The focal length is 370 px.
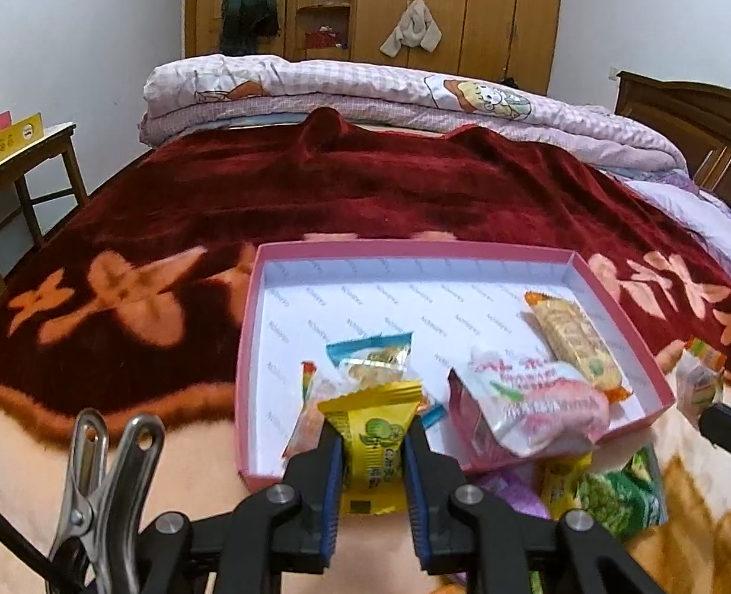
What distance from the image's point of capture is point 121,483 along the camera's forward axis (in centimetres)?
5.9

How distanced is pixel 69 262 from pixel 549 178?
77.8 cm

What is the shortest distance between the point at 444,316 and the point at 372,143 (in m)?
0.527

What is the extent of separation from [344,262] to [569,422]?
19.5 centimetres

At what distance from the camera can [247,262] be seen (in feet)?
0.946

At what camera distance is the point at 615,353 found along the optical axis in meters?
0.246

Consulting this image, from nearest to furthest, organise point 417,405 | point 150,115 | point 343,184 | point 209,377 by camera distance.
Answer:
point 417,405 < point 209,377 < point 343,184 < point 150,115

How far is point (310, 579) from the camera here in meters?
0.127

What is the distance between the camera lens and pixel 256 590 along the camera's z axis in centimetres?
4.5

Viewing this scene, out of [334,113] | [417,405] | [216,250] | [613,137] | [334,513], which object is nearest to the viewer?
[334,513]

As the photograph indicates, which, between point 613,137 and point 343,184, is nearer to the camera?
point 343,184

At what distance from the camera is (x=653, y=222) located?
21.88 inches

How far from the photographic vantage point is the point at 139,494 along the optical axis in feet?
0.202

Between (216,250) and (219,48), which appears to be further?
(219,48)

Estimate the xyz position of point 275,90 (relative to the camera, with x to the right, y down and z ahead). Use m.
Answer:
(-0.233, -0.548, 0.828)

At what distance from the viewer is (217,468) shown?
0.539 feet

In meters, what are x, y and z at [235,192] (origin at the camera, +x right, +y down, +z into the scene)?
(-0.169, -0.138, 0.440)

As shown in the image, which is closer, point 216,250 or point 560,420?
point 560,420

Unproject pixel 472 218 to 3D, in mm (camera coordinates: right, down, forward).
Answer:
(133, -100, 435)

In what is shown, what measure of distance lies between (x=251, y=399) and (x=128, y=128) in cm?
247.0

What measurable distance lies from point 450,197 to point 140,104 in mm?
2477

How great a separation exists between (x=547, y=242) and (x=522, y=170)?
0.267m

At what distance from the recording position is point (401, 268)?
28.7 cm
